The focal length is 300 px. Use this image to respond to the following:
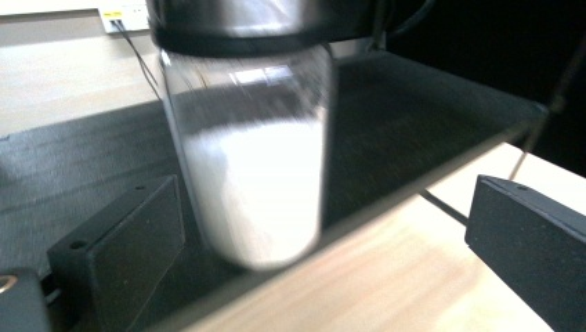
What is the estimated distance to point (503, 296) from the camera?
0.275m
